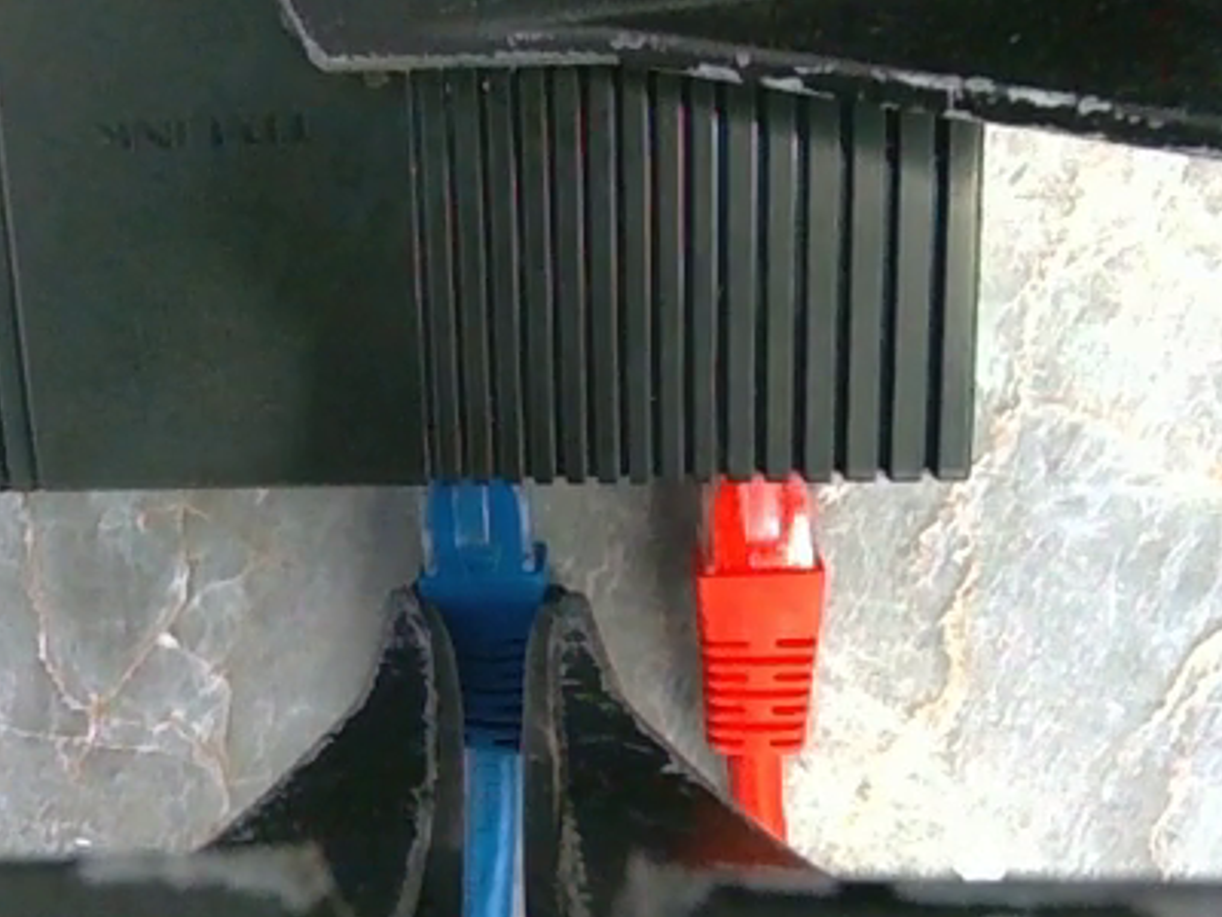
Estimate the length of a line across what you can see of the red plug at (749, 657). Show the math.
Actual size ≈ 1.2 cm
Endpoints: (704, 657), (814, 657)
Size in the image = 814 - 704 = 110 px
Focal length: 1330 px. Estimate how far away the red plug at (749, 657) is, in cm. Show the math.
Depth = focal length * actual size / size in the image = 1330 * 1.2 / 110 = 14.5 cm
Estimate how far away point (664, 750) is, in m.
0.097
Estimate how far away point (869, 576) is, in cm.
15.2
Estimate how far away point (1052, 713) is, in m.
0.154
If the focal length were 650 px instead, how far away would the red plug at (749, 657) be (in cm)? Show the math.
Depth = focal length * actual size / size in the image = 650 * 1.2 / 110 = 7.1 cm
